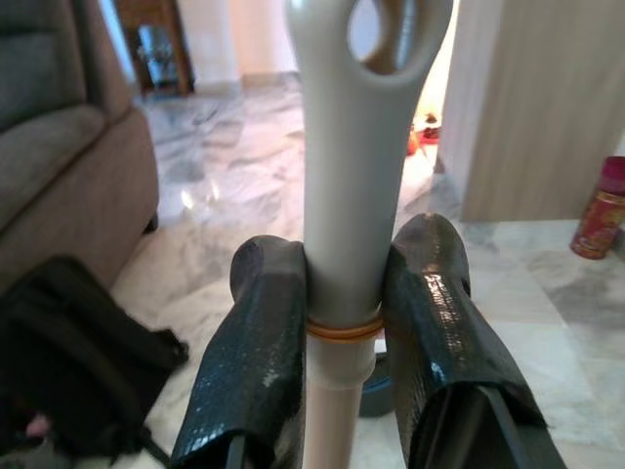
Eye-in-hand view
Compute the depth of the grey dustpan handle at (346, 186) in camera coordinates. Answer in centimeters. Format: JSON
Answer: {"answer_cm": 7.7}
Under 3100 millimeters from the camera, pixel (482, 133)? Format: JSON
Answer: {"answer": true}
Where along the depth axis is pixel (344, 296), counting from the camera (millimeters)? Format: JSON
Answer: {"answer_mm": 91}
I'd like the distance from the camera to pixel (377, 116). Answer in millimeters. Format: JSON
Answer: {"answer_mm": 68}
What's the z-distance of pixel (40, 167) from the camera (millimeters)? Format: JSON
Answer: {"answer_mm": 862}
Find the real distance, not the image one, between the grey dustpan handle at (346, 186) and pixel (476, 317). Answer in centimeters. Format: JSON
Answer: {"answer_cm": 3.5}
